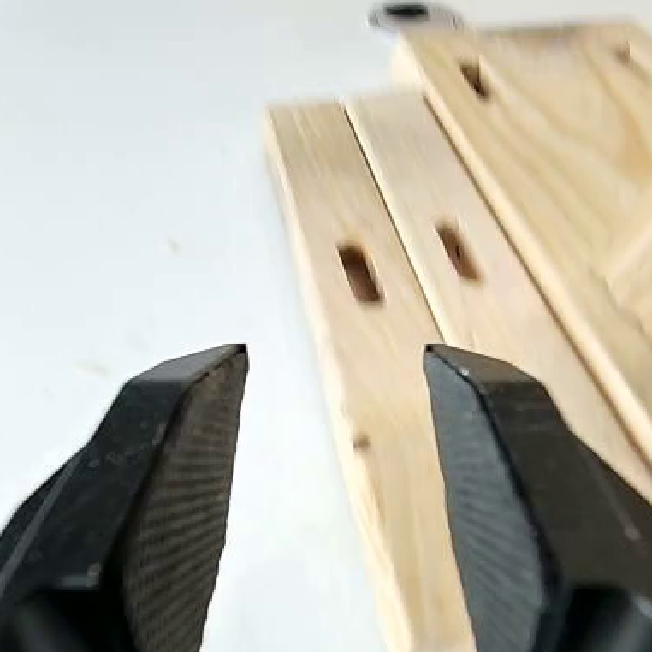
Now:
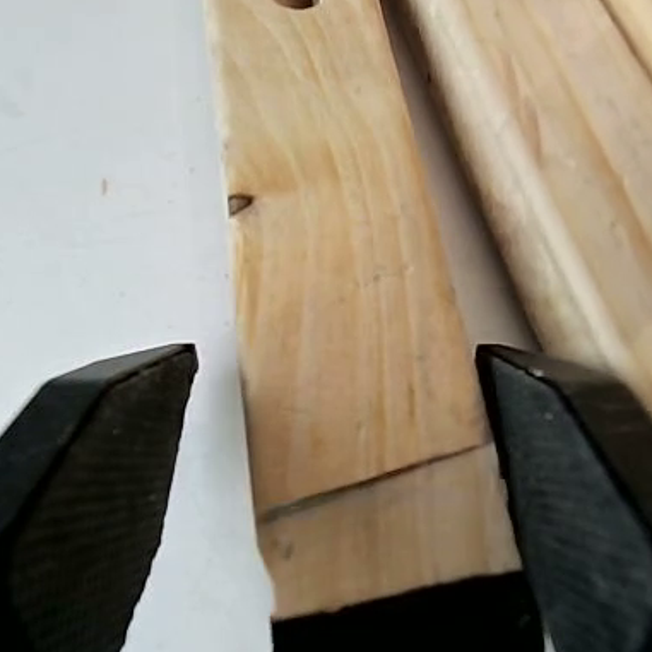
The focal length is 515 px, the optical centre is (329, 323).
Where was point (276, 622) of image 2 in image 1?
out of view
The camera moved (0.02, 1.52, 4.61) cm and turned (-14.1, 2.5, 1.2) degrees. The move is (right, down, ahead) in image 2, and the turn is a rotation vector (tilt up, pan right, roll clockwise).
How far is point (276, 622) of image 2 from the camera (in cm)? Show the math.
Match in image 1: out of view, so can't triangulate
Estimated depth ≈ 7.9 cm
